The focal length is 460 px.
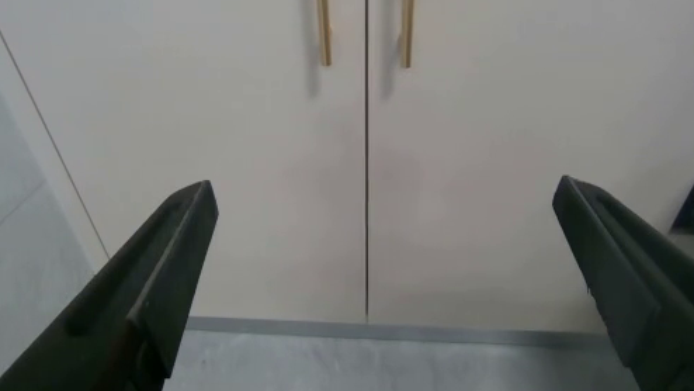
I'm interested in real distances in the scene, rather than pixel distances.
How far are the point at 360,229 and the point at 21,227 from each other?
1.422 ft

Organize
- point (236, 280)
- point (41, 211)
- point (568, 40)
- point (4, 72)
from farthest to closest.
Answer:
point (236, 280) → point (41, 211) → point (4, 72) → point (568, 40)

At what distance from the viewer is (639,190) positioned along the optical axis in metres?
0.55

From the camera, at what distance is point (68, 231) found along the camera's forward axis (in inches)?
25.59

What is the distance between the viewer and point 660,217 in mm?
575

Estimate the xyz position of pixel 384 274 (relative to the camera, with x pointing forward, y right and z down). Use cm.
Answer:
(67.2, 5.4, 11.8)

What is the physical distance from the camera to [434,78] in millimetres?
492

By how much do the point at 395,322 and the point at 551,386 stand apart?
0.952ft

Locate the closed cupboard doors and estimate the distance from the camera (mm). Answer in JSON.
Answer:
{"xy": [496, 138], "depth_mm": 529}

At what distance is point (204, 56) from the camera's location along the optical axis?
1.629 feet

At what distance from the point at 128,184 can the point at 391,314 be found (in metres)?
0.43

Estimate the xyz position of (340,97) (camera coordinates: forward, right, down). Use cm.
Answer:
(51.4, -0.8, -10.8)

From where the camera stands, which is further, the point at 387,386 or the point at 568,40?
the point at 387,386

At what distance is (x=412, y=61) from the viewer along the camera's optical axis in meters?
0.48

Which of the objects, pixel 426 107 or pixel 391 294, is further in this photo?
pixel 391 294

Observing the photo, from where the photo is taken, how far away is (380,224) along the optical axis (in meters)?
0.62

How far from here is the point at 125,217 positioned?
639mm

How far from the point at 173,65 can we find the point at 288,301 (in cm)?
39.1
